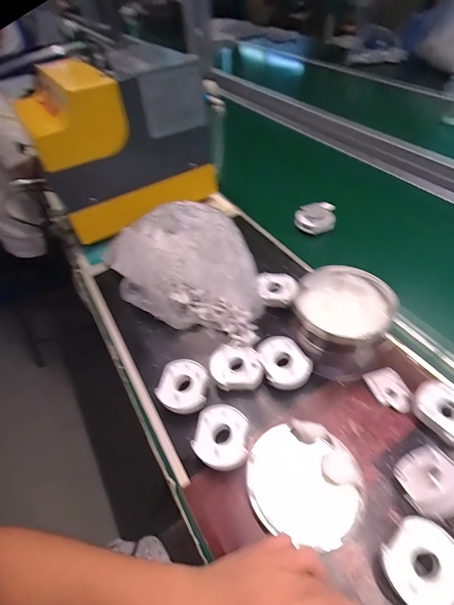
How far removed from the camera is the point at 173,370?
46.7cm

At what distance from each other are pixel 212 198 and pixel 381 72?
1463 mm

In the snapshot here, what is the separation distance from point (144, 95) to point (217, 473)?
0.608m

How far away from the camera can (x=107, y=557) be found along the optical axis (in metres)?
0.315

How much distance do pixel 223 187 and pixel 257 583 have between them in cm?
94.7

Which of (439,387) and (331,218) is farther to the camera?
(331,218)

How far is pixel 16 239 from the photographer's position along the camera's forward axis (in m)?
1.099

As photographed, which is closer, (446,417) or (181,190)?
(446,417)

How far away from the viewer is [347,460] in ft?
1.271

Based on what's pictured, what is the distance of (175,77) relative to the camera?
598 mm

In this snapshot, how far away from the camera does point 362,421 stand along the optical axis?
43.2 centimetres

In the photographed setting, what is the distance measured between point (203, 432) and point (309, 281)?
0.849ft

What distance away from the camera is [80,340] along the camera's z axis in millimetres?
1392

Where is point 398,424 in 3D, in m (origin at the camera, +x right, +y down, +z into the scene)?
(0.219, 0.157, 0.419)

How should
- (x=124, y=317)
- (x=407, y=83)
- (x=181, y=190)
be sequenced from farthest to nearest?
(x=407, y=83), (x=181, y=190), (x=124, y=317)

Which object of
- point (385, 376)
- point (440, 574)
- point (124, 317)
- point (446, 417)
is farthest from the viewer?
point (124, 317)

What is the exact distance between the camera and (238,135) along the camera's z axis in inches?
33.45

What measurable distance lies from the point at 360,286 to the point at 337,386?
0.480 feet

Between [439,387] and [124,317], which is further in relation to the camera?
[124,317]

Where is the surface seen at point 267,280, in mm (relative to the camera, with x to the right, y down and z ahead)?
(71, -38, 578)

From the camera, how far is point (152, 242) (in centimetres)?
59.1

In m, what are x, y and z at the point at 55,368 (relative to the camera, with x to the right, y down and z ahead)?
(-0.774, 0.301, 1.503)

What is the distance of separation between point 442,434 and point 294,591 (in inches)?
9.82
